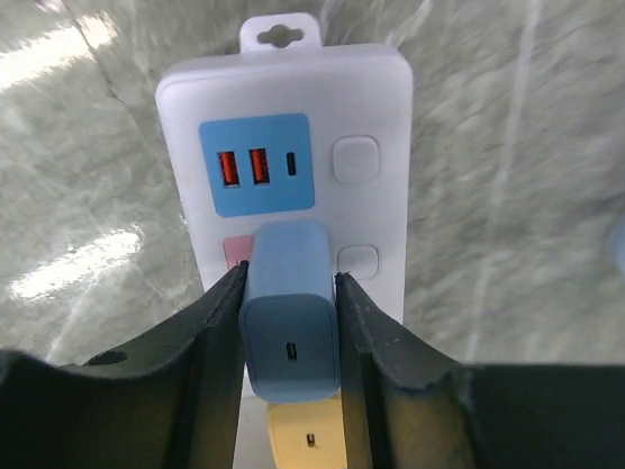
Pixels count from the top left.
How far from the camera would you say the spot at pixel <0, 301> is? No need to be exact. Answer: Around 8 in.
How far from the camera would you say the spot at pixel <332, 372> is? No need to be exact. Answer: Around 5 in.
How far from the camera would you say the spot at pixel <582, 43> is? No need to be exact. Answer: Around 9 in.
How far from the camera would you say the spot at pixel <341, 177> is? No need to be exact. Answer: Around 6 in.
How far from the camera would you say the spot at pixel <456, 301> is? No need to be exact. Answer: Around 11 in.
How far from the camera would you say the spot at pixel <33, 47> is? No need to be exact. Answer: Around 6 in.
